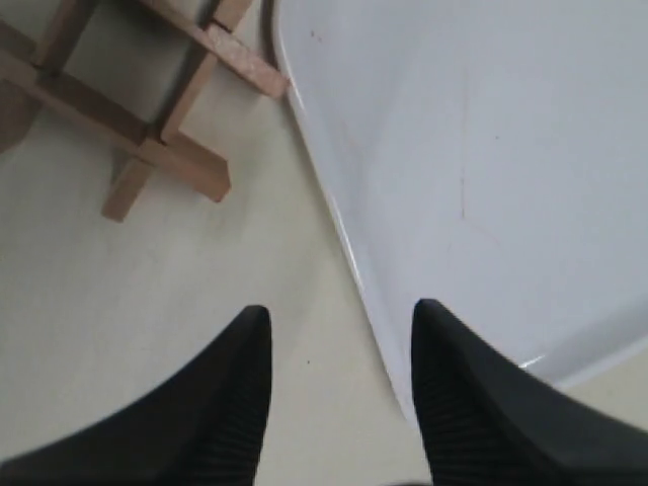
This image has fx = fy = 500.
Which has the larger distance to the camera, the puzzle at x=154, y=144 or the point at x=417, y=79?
point at x=417, y=79

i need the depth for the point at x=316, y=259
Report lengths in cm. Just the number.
18.0

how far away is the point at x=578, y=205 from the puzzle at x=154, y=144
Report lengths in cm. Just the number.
16.2

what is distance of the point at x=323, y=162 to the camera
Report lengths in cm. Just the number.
16.4

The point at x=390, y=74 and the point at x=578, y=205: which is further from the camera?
point at x=578, y=205

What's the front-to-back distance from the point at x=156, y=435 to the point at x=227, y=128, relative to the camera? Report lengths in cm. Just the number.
9.3

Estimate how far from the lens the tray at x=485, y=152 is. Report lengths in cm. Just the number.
18.1

